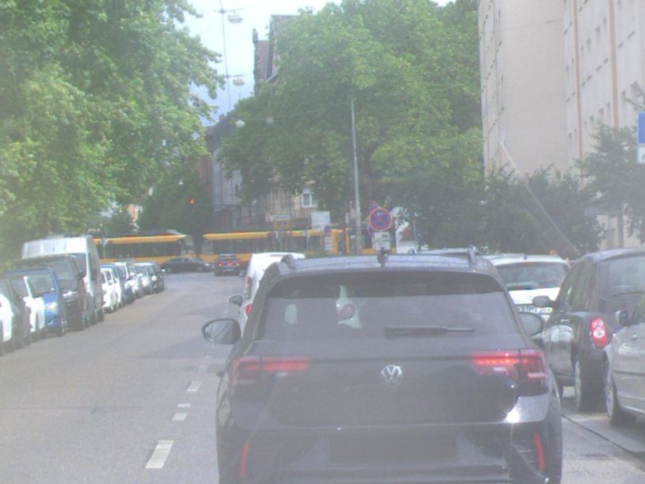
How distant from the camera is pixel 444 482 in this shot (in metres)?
12.8

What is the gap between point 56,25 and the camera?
4499cm

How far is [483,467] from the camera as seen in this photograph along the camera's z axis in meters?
12.8

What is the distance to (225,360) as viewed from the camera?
1291 cm

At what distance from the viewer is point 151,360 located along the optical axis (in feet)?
42.4

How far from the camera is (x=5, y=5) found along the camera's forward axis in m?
43.1

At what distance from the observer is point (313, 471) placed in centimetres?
1258

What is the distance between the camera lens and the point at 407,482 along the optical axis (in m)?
12.8

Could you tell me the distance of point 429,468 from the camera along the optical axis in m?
12.8
